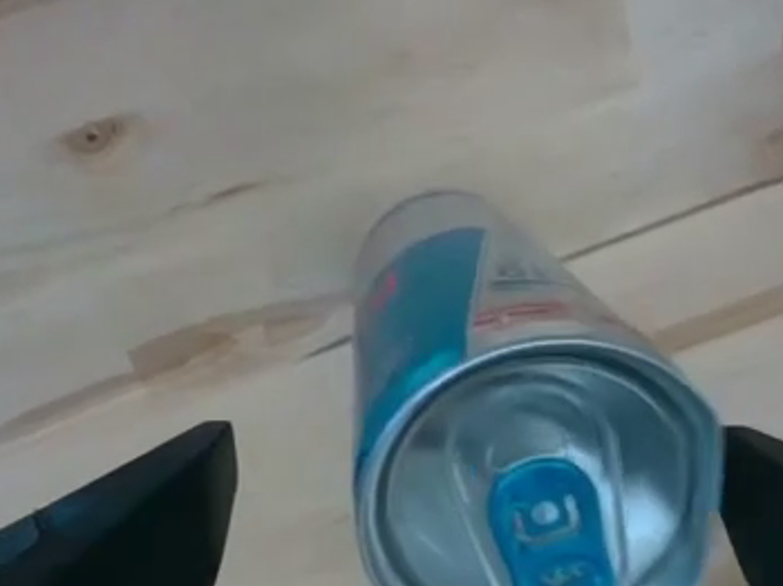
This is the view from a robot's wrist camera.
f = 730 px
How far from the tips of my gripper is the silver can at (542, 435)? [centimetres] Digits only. 1.7
